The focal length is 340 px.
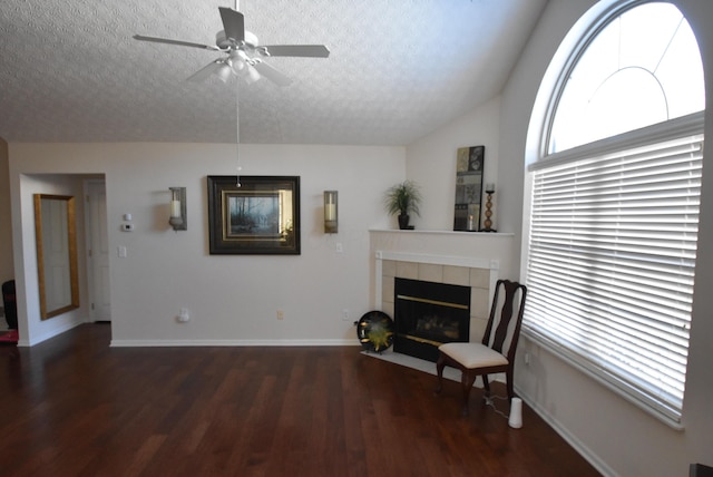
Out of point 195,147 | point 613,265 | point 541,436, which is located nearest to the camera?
point 613,265

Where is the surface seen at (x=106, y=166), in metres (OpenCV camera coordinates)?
(-2.83, -0.81, 3.88)

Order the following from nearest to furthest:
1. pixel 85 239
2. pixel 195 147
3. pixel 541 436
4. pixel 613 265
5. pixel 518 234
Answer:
pixel 613 265 < pixel 541 436 < pixel 518 234 < pixel 195 147 < pixel 85 239

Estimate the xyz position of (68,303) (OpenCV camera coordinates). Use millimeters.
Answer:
(-3852, 872, 4586)

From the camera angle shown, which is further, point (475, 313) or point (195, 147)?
point (195, 147)

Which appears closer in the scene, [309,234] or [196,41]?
[196,41]

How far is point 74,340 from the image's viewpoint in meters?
4.19

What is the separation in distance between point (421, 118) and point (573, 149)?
1582 millimetres

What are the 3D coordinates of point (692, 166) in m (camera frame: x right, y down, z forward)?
(1.54, -0.33, 1.57)

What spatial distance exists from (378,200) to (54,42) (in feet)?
10.0

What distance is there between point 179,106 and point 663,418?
4119mm

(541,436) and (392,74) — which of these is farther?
(392,74)

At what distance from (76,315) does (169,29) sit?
4268 millimetres

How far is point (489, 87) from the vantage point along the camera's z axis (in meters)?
3.19

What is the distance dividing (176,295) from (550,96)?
4247 millimetres

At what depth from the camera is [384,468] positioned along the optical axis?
6.71 ft

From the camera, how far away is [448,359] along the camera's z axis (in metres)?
2.79

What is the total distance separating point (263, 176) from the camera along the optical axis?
3.94 meters

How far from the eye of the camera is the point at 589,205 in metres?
2.20

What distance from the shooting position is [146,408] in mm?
2686

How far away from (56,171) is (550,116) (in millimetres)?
5055

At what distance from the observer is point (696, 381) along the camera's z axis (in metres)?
1.50

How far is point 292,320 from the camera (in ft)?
13.3
